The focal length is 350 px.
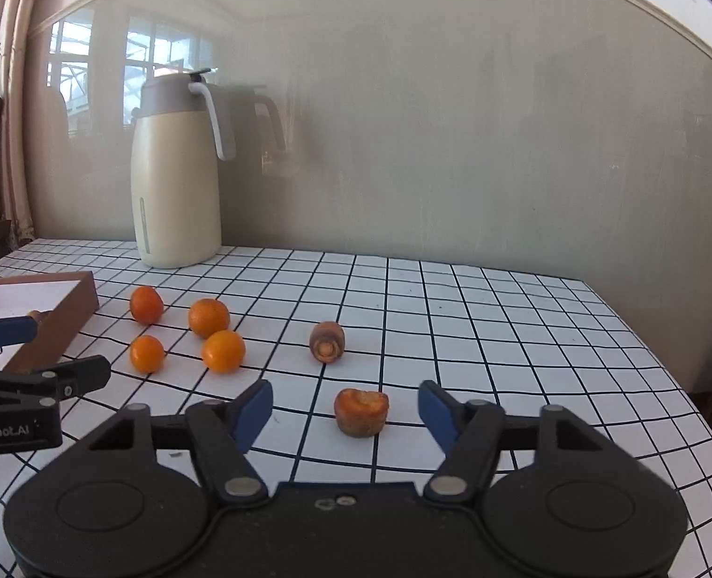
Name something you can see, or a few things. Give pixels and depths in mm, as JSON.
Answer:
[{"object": "cut carrot stub", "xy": [361, 411], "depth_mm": 213}]

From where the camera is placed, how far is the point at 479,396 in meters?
0.26

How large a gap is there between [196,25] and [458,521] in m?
0.68

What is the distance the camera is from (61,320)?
25.6cm

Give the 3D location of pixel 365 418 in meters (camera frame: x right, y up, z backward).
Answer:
(0.006, -0.082, -0.212)

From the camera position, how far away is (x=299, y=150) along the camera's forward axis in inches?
19.88

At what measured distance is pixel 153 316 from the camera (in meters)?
0.32

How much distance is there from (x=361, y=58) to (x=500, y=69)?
8.23 inches

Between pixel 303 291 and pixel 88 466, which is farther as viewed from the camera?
pixel 303 291

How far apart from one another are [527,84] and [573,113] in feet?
0.29

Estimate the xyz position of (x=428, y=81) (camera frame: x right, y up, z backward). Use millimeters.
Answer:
(108, 305, -443)

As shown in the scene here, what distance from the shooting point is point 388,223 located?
53.7cm

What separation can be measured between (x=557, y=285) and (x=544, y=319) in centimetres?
14.3

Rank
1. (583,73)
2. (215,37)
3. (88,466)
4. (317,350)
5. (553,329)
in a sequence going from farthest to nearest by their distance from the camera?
(215,37), (583,73), (553,329), (317,350), (88,466)

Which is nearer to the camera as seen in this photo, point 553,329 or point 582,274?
point 553,329

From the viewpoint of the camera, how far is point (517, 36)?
0.39m

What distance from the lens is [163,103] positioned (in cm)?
36.2

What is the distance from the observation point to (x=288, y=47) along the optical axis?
0.44m
